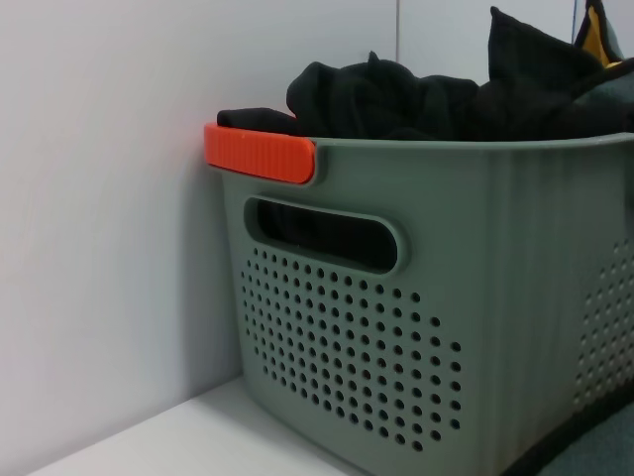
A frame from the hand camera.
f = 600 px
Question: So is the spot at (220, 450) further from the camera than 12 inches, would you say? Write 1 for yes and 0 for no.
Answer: 1

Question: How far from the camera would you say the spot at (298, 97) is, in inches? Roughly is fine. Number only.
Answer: 14

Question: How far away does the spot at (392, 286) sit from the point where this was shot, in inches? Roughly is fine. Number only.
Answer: 11

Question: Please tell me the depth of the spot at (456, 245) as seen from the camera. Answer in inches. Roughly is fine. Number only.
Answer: 10

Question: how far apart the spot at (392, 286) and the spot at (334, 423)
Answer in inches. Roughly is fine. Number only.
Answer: 4

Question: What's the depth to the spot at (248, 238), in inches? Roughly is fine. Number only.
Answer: 15

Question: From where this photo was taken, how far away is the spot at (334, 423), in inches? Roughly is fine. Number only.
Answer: 14

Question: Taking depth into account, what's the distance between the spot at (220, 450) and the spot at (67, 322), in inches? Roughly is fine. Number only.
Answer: 5

